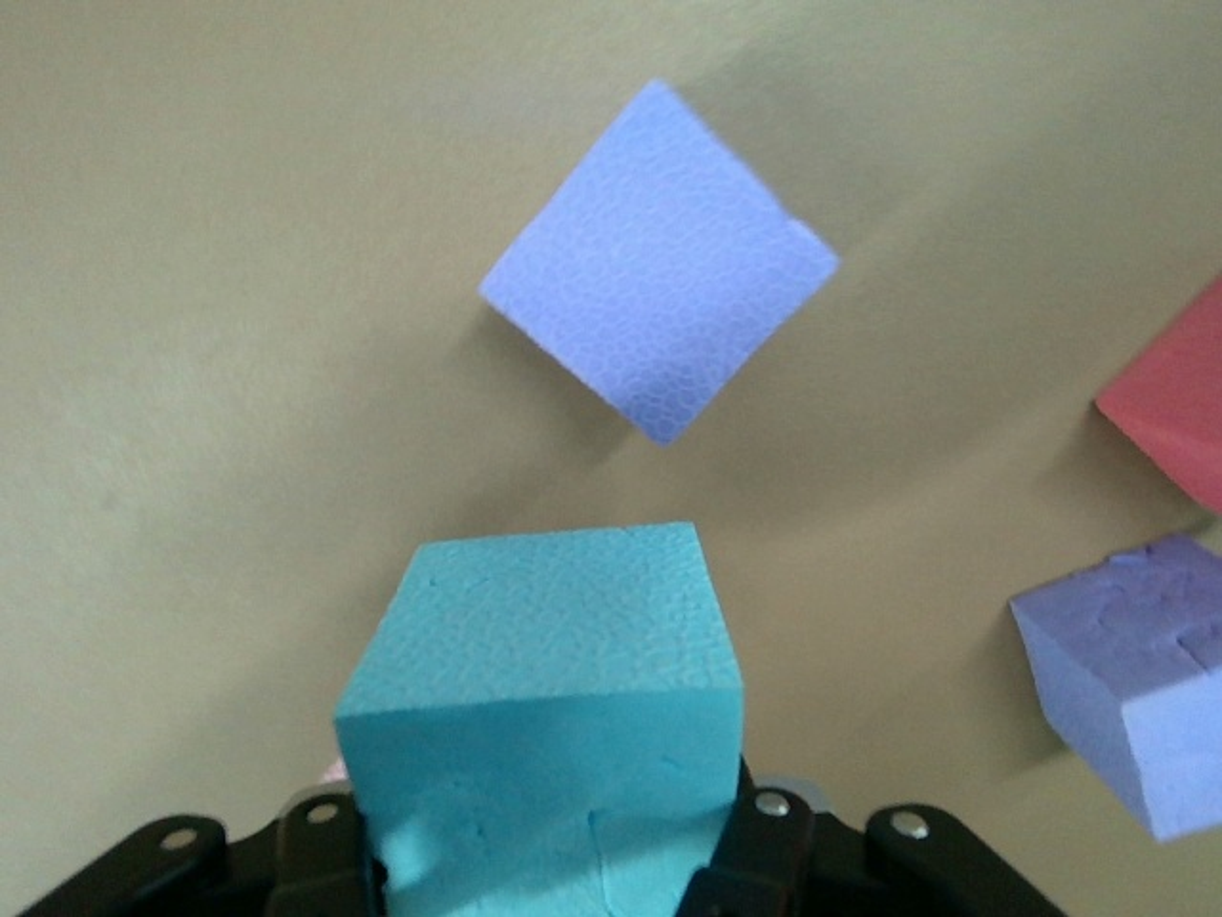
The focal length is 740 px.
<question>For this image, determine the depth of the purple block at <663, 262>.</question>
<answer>About 163mm.</answer>
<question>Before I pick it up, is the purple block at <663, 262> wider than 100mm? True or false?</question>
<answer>False.</answer>
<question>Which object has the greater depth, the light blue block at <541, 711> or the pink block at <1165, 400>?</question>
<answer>The pink block.</answer>
